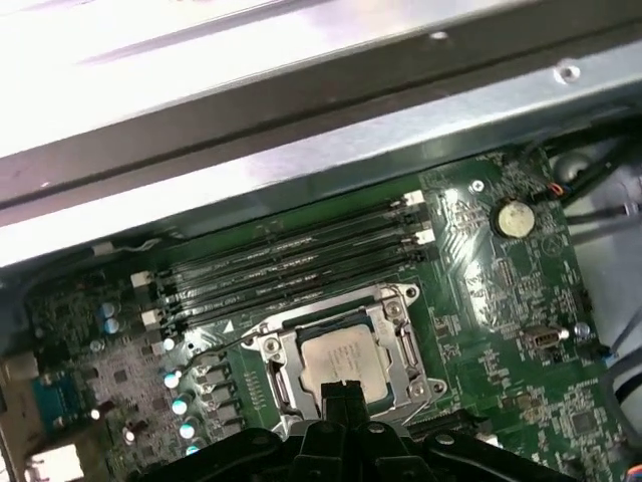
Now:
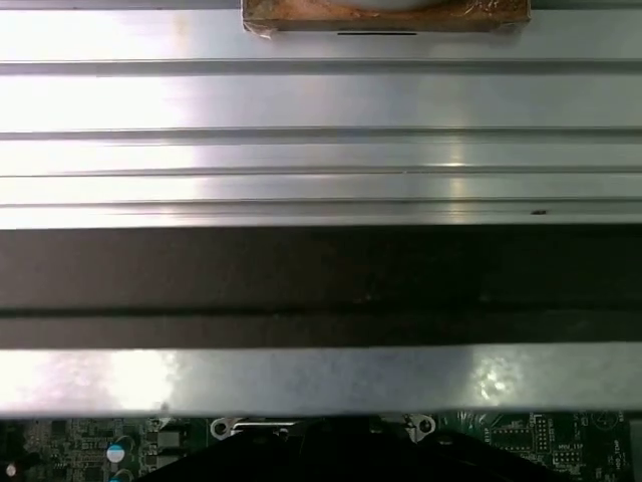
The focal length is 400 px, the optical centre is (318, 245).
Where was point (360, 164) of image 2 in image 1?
hidden
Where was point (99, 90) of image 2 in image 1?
[57, 94]
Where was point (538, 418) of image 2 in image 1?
[499, 262]
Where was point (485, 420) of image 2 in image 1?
[457, 275]
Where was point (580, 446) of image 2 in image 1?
[538, 274]
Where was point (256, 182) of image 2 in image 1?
hidden
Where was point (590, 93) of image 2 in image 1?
out of view
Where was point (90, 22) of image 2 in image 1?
[27, 33]
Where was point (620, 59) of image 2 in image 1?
out of view
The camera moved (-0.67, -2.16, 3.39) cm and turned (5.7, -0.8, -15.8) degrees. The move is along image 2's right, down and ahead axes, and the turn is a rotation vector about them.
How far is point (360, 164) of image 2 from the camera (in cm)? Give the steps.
Match in image 1: hidden, so can't triangulate
Estimated depth ≈ 21.9 cm
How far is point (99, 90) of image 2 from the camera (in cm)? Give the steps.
Match in image 1: (57, 94)
Lens distortion: small
With the camera's turn undone = (57, 94) rotated by (-5.7, 0.8, 15.8) degrees = (118, 78)
Shift in x = 118 − 99 = 19 px
Pixels from centre = 118 − 318 = -200 px
Depth = (focal length × move right − pixels from centre × move ahead) / shift = (400 × (-0.67) − (-200) × 3.39) / 19 = (-268 − (-678)) / 19 = 410 / 19 = 21.6 cm
